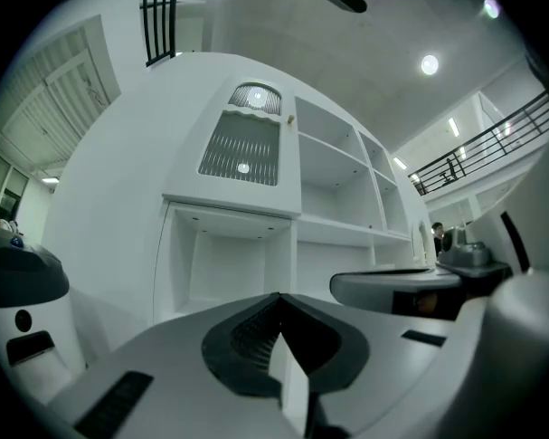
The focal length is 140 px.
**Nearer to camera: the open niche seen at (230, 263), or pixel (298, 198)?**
Pretty sure it's pixel (298, 198).

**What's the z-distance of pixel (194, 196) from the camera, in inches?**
9.5 inches.

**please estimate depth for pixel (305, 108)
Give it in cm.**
It's about 59.2 centimetres away.

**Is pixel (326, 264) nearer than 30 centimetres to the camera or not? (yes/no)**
no

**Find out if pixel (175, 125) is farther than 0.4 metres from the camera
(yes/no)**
yes

